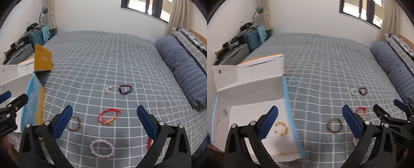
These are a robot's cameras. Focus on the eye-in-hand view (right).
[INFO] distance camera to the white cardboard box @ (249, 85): 0.215 metres
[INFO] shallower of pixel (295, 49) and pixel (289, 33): pixel (295, 49)
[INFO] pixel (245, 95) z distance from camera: 0.234 metres
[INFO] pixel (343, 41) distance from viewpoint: 0.856 metres
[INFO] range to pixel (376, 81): 0.435 metres
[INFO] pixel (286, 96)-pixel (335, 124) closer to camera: pixel (286, 96)
